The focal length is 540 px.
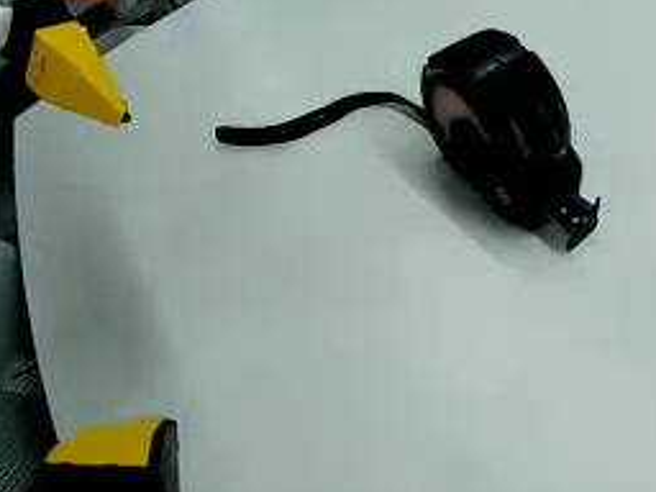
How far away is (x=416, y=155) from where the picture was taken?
0.330 meters

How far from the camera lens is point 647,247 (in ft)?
0.803

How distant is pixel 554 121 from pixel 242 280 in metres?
0.190

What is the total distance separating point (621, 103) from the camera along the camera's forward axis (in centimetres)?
30.6

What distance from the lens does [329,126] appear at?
0.369 metres

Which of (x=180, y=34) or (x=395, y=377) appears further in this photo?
(x=180, y=34)

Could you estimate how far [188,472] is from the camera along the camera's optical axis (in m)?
0.251

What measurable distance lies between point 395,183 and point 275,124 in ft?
0.382

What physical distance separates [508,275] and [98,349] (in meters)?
0.244

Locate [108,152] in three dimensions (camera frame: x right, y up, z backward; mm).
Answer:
(-190, 72, -432)

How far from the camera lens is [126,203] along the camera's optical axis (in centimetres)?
38.3

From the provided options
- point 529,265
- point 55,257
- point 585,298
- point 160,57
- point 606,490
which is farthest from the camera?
point 160,57

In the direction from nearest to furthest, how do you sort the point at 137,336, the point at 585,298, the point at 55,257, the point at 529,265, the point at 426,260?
the point at 585,298
the point at 529,265
the point at 426,260
the point at 137,336
the point at 55,257

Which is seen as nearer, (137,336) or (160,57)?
(137,336)

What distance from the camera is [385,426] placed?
0.237 m

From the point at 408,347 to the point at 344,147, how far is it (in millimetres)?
151

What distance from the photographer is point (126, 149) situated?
0.426 metres

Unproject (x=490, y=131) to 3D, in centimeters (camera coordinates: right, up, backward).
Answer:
(7.5, 5.3, -24.0)

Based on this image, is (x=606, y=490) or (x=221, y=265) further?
(x=221, y=265)

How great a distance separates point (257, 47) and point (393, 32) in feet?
0.415

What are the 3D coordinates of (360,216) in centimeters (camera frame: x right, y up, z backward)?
(1.8, 1.7, -31.4)

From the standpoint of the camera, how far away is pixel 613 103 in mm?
308

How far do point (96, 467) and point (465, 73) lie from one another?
0.220m
